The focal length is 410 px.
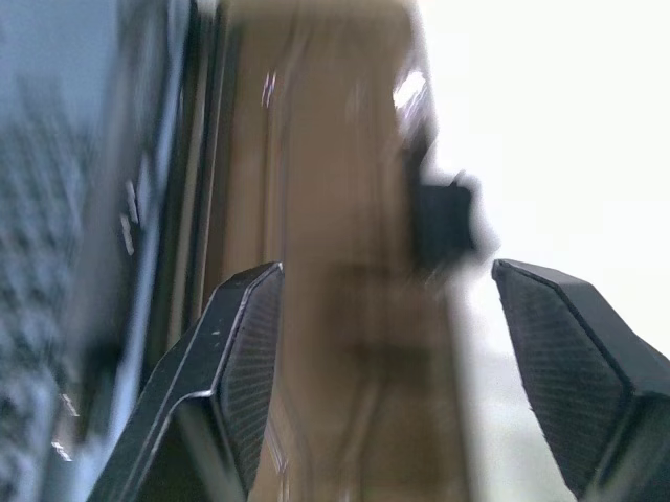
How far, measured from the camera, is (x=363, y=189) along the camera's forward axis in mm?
172

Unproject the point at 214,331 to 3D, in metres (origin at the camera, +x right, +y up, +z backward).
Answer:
(-0.019, -0.014, -0.069)

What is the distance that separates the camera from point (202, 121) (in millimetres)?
184

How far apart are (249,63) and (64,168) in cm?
9.9

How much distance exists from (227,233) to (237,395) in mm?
104

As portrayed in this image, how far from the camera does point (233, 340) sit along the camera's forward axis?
0.067 m

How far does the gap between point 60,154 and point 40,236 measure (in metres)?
0.039

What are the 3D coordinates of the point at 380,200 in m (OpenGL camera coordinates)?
(0.021, 0.021, -0.169)

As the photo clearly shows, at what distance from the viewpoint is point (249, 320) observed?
0.074m

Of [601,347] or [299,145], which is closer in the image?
[601,347]

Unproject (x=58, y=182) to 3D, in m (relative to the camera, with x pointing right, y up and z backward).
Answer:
(-0.105, 0.026, -0.158)

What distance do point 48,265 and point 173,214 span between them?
45mm

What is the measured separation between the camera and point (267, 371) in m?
0.083

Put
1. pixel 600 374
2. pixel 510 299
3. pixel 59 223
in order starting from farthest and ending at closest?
pixel 59 223, pixel 510 299, pixel 600 374

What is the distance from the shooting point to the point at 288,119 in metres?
0.192

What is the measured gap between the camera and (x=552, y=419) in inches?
3.00

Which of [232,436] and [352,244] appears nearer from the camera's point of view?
[232,436]

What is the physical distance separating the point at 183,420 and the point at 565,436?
0.064 metres

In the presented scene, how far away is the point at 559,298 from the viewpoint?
74 mm

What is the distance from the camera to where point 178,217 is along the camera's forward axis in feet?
0.526

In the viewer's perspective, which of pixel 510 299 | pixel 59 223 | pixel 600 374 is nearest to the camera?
pixel 600 374

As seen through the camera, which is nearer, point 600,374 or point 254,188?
point 600,374
